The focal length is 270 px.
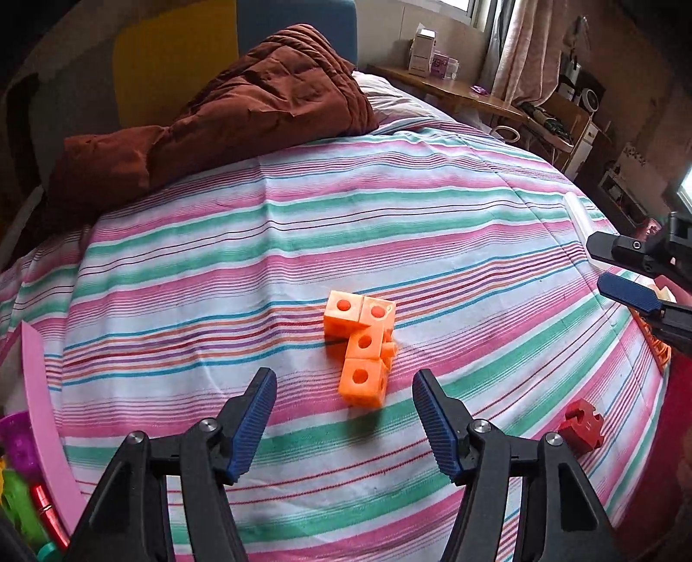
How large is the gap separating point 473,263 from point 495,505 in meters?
0.193

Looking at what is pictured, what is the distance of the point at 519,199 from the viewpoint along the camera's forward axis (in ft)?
0.915

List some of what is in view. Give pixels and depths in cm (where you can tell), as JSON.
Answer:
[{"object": "red block", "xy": [580, 426]}, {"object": "brown quilt", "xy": [207, 116], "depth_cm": 20.4}, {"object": "striped bedspread", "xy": [302, 225], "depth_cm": 20.4}]

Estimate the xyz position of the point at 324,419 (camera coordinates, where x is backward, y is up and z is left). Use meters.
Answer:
(-0.129, -0.061, 0.010)

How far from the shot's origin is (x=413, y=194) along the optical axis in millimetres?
246

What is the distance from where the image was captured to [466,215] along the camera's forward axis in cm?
23.9

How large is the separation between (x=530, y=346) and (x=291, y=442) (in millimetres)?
176

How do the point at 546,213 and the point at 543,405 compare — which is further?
the point at 546,213

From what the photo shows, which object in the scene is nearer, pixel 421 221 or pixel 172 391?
pixel 172 391

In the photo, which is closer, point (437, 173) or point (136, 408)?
point (136, 408)

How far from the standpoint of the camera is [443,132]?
0.355 metres

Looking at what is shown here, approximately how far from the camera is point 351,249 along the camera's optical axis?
7.71 inches

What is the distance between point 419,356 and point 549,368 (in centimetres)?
11.3

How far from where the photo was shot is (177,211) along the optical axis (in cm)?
20.3

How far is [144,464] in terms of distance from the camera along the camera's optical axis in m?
0.051

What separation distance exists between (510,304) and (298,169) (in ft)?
0.781

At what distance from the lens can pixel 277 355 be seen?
14.5 centimetres

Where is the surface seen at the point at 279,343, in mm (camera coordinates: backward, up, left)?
(-149, -24, 37)
